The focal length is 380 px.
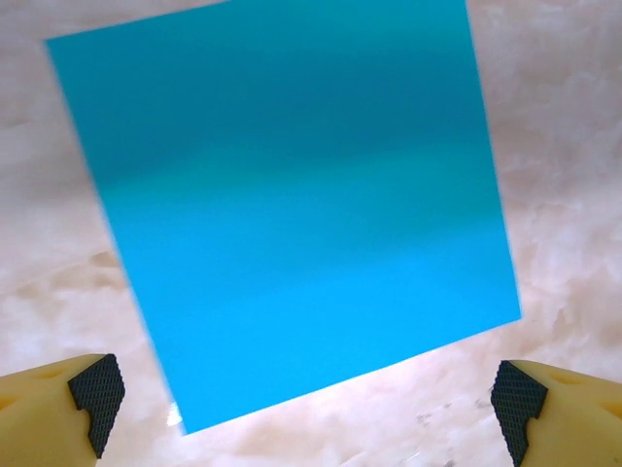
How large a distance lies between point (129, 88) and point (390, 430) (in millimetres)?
222

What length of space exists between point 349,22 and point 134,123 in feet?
0.37

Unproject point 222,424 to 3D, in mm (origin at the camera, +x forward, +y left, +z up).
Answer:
(198, 43, -98)

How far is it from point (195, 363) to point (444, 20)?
212mm

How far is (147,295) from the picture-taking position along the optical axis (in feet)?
0.60

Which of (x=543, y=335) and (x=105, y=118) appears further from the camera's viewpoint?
(x=543, y=335)

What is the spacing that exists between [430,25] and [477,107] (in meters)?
0.05

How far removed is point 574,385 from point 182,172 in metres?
0.16

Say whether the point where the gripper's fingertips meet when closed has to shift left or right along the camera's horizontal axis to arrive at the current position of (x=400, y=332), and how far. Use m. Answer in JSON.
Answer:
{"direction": "right", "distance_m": 0.052}

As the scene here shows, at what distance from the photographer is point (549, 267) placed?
0.717ft

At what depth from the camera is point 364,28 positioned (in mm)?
184

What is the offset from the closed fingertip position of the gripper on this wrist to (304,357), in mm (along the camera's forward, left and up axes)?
(107, 1, -29)

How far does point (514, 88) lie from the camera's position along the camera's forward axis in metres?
0.20

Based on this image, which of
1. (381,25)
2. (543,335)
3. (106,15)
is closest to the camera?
(106,15)

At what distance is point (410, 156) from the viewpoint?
0.20 m

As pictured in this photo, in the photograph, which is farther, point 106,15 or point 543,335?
point 543,335

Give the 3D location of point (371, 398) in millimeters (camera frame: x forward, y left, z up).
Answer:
(210, -37, -89)

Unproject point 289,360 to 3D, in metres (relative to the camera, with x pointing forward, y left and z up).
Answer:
(0.199, 0.008, -0.064)

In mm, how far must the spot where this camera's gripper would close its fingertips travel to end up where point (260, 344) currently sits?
107

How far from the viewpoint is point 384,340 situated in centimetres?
20.7

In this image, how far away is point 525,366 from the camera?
8.4cm

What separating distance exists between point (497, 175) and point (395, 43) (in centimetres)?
8.8

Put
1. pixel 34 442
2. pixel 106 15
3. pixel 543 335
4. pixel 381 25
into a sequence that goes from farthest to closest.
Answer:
pixel 543 335
pixel 381 25
pixel 106 15
pixel 34 442

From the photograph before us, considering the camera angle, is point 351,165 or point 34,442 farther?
point 351,165

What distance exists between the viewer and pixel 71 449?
0.08m

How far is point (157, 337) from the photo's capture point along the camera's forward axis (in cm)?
18.7

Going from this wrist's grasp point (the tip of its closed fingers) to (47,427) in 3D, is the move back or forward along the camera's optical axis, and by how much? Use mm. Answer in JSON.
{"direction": "back", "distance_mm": 25}
